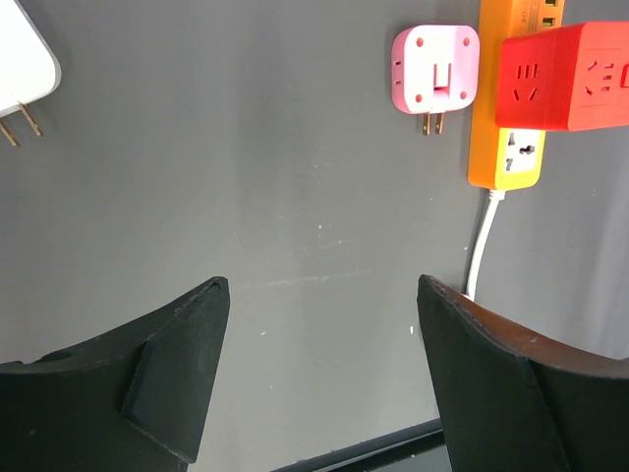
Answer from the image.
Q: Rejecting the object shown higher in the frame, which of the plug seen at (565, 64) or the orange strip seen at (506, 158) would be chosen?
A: The orange strip
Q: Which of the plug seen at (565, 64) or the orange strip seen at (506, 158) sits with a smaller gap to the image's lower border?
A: The orange strip
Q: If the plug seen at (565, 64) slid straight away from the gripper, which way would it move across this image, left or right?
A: Right
